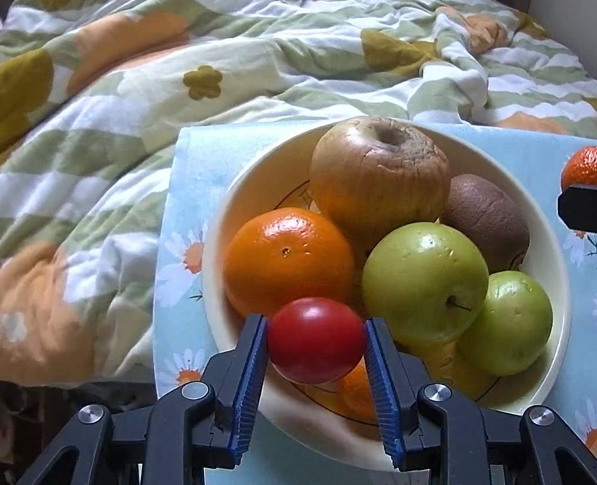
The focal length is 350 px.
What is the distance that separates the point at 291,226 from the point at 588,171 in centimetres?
12.9

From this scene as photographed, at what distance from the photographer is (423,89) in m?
0.477

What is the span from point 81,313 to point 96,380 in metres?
0.104

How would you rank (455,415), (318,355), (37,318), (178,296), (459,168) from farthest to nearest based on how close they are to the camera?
1. (37,318)
2. (459,168)
3. (178,296)
4. (318,355)
5. (455,415)

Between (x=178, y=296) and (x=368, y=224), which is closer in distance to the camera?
(x=368, y=224)

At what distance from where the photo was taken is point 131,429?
2.71 inches

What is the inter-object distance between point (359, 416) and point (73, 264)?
15.94 inches

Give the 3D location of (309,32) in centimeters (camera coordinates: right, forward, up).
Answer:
(1.7, 59.2, 40.1)

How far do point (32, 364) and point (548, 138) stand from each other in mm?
657

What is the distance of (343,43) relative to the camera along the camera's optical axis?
57.0cm

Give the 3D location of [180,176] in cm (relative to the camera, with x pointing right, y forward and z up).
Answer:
(-8.1, 22.9, 4.4)

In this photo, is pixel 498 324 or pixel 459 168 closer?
pixel 498 324

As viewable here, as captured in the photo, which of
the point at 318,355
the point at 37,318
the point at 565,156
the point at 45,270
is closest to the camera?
the point at 318,355

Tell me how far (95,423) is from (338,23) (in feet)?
2.399

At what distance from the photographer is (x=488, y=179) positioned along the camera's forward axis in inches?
7.92

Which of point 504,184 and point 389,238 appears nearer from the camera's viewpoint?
point 389,238

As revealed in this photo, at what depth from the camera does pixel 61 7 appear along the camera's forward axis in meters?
0.537

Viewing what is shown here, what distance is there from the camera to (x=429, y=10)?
2.434ft

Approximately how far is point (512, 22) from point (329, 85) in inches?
29.47

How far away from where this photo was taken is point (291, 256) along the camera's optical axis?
0.140 metres

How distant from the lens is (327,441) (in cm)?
12.4

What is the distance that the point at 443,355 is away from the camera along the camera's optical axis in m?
0.167

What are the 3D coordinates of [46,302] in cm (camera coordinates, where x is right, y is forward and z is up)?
(-32.7, 37.0, -7.9)
